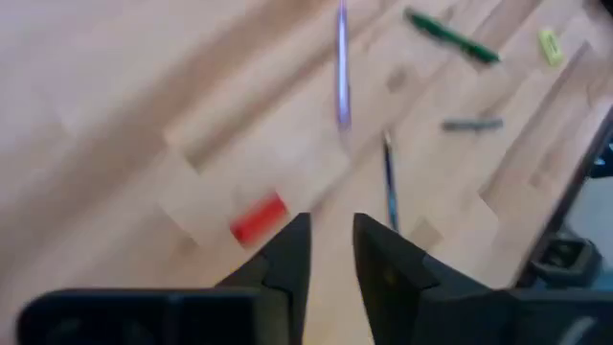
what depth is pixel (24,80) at 22.9 centimetres
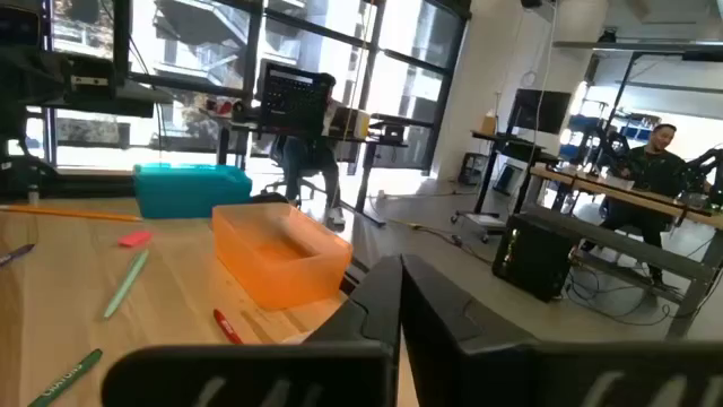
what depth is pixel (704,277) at 205.9 centimetres
